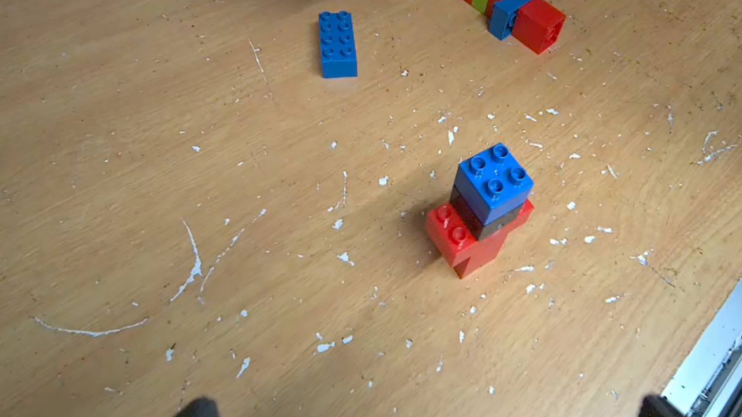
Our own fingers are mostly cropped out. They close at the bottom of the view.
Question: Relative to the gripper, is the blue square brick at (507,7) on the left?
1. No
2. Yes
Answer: 1

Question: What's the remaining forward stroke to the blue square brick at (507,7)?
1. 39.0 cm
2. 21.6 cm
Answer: 1

